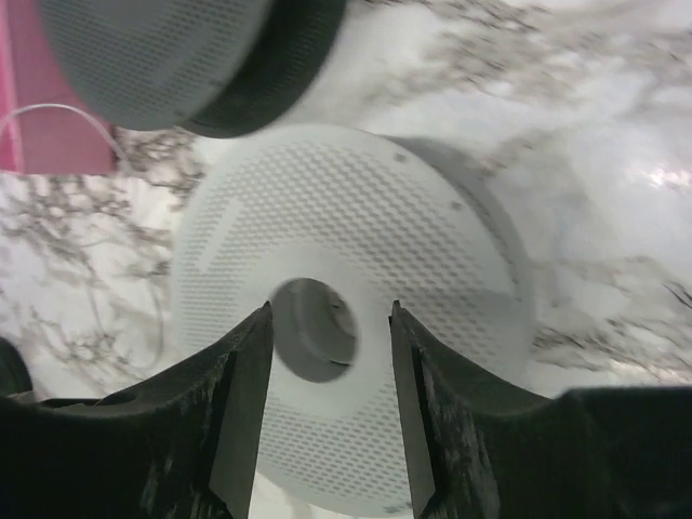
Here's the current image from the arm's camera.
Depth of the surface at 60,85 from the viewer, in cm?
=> about 30.9 cm
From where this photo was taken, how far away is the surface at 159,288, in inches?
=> about 14.2 in
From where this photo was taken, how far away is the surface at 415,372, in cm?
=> about 9.7 cm
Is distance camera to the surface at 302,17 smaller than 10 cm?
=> no
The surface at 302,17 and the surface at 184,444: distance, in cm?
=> about 25.1 cm
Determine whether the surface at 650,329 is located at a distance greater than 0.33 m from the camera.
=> no
